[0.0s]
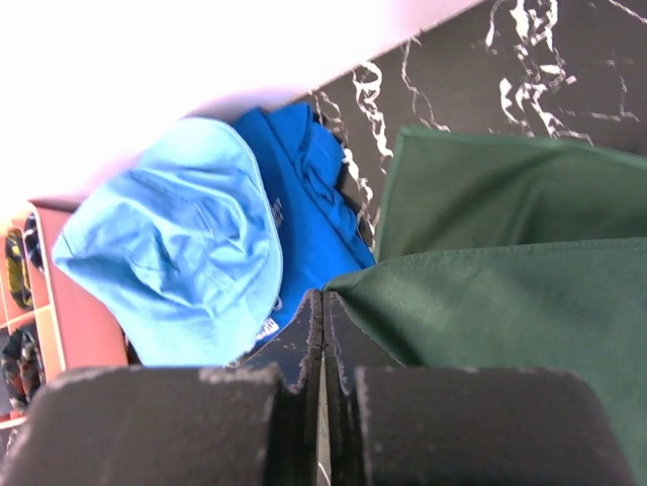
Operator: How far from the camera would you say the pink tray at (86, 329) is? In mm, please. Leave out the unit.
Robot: 441
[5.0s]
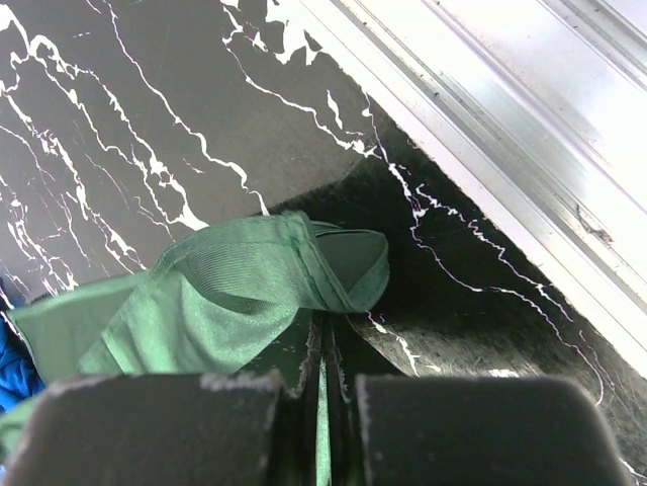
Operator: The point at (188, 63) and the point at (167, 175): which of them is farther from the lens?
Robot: point at (167, 175)
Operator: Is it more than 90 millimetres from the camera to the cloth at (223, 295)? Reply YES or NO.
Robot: YES
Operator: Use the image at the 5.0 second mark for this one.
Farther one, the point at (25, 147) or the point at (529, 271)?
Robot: point at (25, 147)
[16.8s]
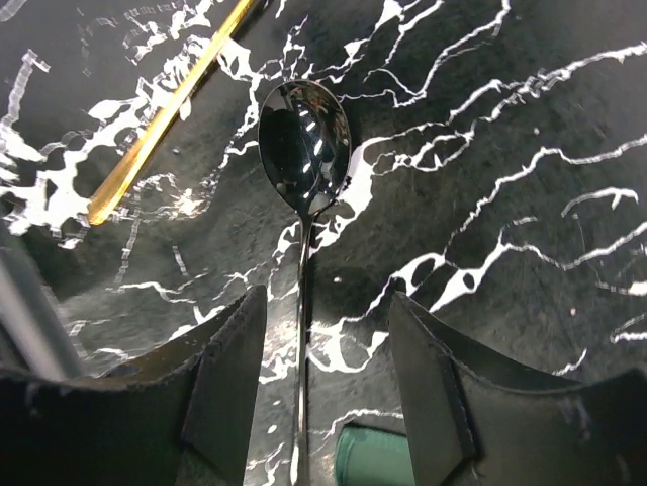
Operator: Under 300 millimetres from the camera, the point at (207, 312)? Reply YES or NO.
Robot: YES
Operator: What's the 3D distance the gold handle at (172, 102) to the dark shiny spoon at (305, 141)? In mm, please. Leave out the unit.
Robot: 75
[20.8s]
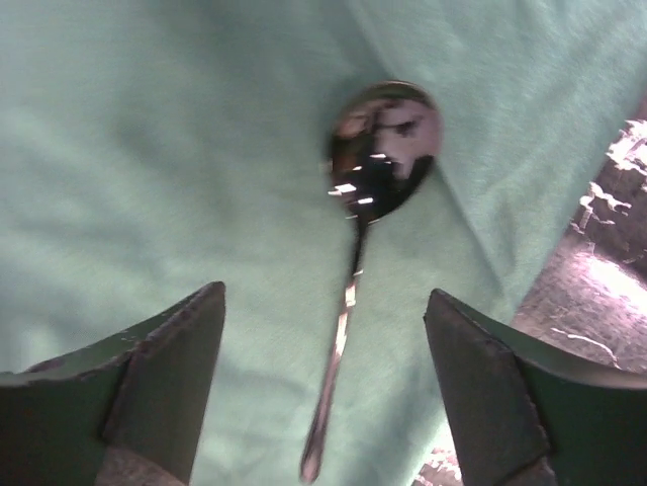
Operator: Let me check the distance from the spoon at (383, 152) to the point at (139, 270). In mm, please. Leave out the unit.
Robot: 114
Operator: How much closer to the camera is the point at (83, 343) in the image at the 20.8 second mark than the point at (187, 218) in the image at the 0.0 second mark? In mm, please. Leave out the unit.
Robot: 158
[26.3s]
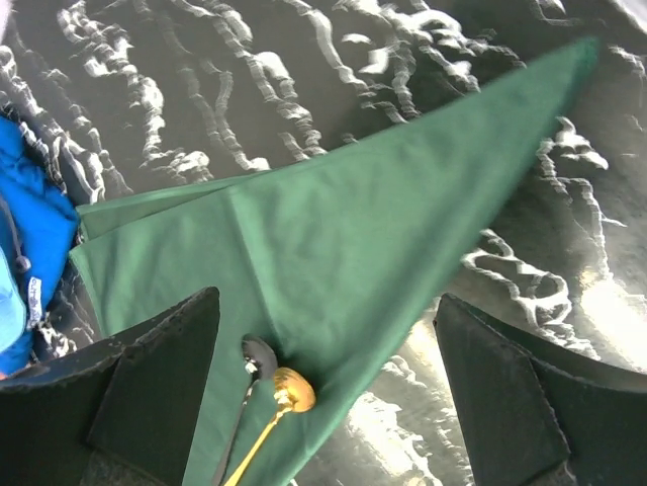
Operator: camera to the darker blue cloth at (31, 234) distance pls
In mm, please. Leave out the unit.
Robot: 422
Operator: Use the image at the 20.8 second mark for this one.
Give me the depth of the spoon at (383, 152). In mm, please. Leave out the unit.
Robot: 136
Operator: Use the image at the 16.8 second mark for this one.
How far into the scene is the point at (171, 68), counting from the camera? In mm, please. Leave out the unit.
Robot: 179
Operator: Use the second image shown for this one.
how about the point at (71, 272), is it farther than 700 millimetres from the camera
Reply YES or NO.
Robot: NO
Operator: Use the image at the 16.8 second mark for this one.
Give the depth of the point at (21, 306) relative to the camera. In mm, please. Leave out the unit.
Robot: 216
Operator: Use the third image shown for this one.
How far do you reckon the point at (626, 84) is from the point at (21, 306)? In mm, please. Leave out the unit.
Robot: 305
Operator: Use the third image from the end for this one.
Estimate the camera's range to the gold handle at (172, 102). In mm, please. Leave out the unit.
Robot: 180
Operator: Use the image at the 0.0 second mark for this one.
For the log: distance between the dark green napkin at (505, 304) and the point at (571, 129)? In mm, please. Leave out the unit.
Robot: 185
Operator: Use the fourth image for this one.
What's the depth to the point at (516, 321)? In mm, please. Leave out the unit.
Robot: 182
